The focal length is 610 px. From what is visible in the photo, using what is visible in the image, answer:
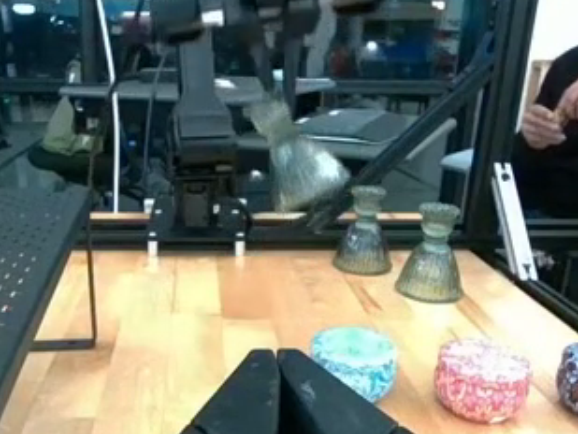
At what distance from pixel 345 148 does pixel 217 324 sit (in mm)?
623

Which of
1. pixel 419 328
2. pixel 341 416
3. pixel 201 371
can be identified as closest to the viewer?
pixel 341 416

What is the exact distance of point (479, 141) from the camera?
2.543 ft

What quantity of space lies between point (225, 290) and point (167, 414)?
23.4 cm

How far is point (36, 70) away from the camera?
318.9 cm

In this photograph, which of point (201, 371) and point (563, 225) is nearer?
point (201, 371)

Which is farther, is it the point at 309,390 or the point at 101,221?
the point at 101,221

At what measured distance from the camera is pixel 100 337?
509 mm

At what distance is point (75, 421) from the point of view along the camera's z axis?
1.282 ft

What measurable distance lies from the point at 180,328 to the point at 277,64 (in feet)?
0.80

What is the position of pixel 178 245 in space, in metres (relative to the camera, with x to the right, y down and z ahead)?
(-0.140, 0.037, 0.751)

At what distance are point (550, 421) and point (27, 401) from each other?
372 millimetres

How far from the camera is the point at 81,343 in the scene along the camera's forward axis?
0.49 metres

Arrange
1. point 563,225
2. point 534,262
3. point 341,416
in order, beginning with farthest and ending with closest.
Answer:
point 563,225 → point 534,262 → point 341,416

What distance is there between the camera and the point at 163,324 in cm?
54.7

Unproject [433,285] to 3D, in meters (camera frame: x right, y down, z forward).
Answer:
(0.145, 0.071, 0.640)

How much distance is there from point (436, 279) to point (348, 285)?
0.301 ft

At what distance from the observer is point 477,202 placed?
0.78 meters

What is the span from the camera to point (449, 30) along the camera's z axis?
3311 millimetres

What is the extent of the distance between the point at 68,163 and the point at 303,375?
169.2 centimetres

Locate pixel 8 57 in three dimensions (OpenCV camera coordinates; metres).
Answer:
(-1.499, -0.855, 3.145)

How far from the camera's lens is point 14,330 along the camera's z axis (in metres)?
0.23

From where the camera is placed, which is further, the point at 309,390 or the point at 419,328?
the point at 419,328
